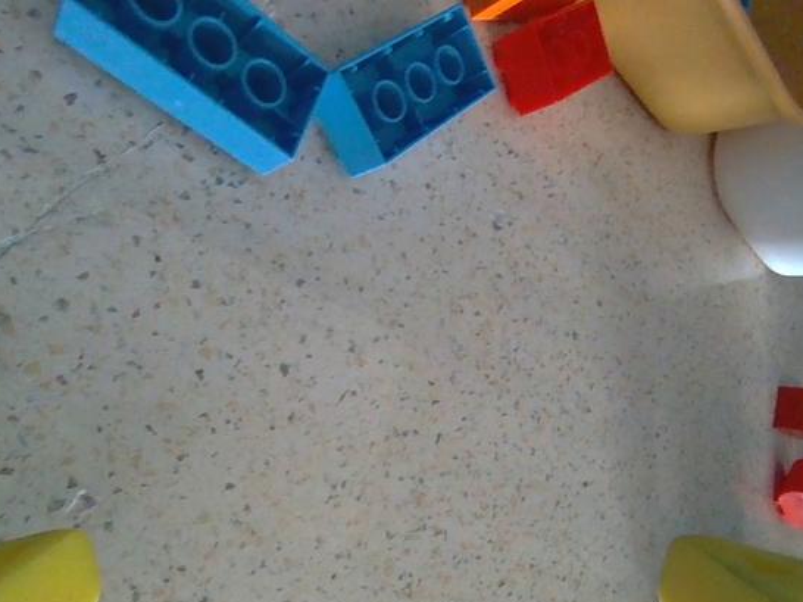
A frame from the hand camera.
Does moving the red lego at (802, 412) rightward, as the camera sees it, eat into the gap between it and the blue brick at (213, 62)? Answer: No
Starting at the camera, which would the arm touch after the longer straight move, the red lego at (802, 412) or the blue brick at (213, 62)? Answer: The red lego
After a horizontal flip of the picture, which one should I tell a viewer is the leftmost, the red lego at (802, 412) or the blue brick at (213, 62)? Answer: The red lego
